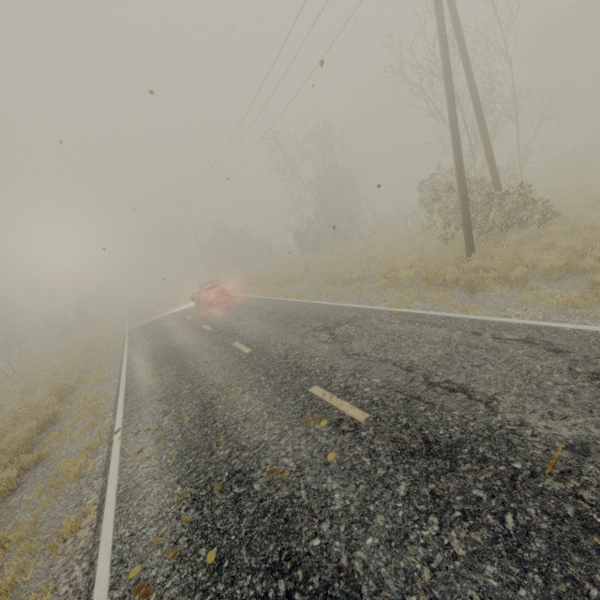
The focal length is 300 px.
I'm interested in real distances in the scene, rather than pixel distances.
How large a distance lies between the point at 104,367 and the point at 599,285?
709 inches

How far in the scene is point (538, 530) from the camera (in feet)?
7.94

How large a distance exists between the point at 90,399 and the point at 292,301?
8.18 metres

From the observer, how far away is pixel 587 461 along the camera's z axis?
110 inches

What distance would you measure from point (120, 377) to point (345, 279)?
9928 millimetres

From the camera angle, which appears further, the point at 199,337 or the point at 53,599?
the point at 199,337

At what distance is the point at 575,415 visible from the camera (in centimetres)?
328

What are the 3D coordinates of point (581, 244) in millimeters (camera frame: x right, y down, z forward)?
(7146, -1415, 7609)

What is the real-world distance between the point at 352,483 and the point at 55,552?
4391 mm

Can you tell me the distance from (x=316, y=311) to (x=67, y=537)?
25.8ft

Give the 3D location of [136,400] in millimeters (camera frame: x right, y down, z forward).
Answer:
(-4588, 2827, 8414)

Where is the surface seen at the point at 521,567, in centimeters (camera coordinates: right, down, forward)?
(166, 200, 224)

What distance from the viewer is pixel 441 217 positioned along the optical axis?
12.8 metres

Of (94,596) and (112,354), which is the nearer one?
(94,596)

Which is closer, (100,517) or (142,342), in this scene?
(100,517)

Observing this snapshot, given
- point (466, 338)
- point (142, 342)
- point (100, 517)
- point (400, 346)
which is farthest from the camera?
point (142, 342)

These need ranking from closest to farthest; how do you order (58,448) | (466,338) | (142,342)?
(466,338)
(58,448)
(142,342)

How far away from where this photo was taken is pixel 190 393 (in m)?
7.45

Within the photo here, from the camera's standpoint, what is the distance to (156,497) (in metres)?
4.44

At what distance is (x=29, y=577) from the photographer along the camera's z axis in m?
4.08
